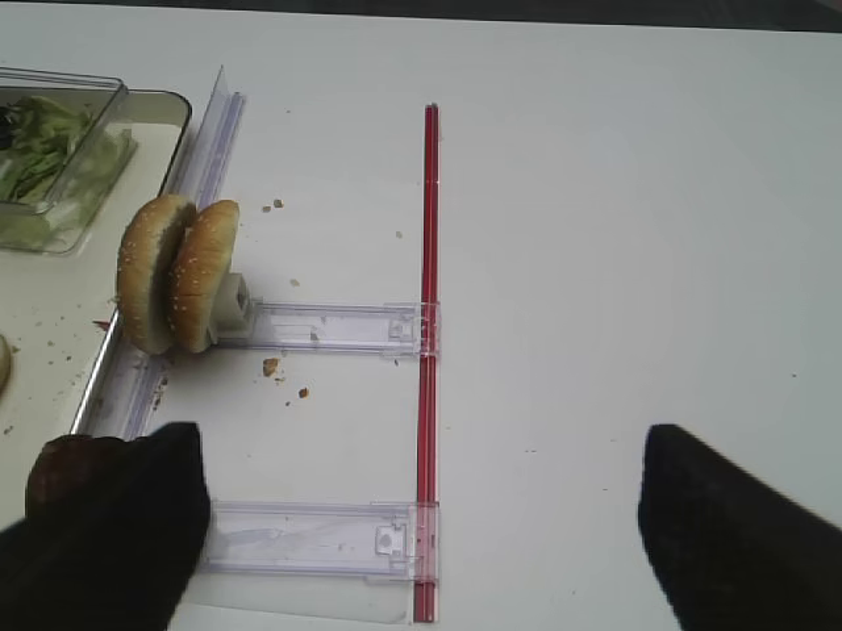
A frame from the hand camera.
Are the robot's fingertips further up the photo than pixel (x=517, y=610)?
Yes.
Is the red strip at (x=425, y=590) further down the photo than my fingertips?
Yes.
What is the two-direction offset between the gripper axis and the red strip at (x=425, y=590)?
It's 0.1cm to the right and 17.6cm down in the gripper's frame.
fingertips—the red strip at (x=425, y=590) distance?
The red strip at (x=425, y=590) is 22.6cm away.
